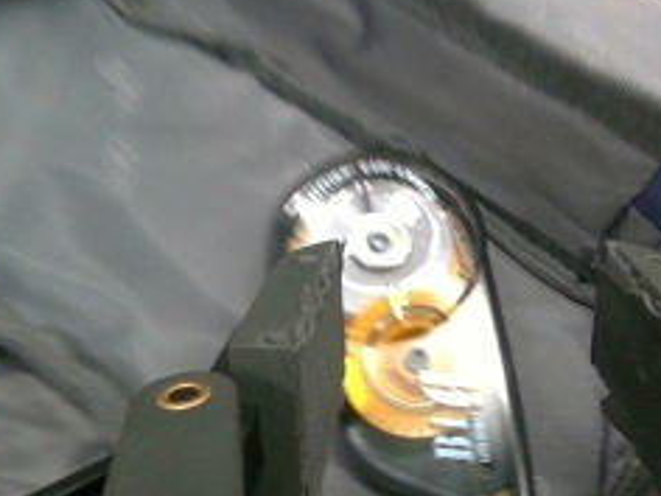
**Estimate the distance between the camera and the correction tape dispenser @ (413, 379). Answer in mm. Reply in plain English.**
Approximately 122 millimetres.

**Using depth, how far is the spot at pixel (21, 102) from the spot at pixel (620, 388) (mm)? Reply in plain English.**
I get 159 millimetres.

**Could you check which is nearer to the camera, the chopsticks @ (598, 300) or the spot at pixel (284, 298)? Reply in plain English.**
I can't find the chopsticks in this picture.

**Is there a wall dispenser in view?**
No.

